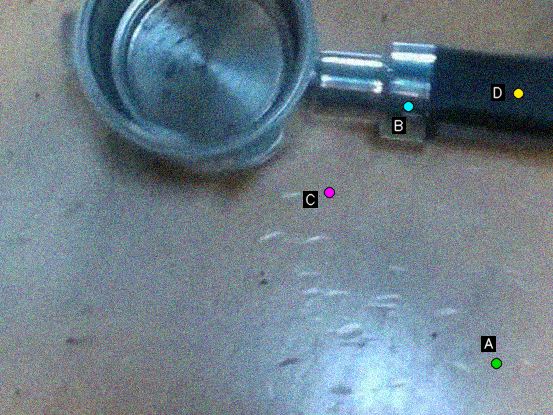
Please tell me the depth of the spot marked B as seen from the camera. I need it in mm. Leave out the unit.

255

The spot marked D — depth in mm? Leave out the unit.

251

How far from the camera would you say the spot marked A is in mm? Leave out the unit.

250

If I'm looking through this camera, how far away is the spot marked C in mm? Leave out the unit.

261

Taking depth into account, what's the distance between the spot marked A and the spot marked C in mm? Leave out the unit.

64

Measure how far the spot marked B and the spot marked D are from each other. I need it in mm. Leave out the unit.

29

